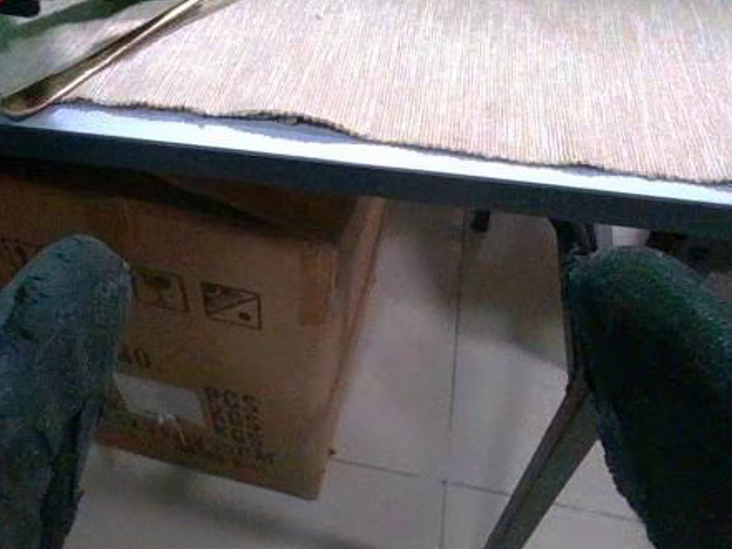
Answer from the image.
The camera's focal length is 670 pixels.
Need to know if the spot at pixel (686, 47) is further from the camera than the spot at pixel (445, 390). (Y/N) N.
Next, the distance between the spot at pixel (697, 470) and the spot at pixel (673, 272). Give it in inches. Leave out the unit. 0.9
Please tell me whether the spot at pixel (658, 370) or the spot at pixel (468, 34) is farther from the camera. spot at pixel (468, 34)
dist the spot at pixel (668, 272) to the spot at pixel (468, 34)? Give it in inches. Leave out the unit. 9.1
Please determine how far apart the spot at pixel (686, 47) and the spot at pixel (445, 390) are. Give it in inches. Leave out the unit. 26.5
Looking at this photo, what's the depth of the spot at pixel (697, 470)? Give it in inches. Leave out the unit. 3.0
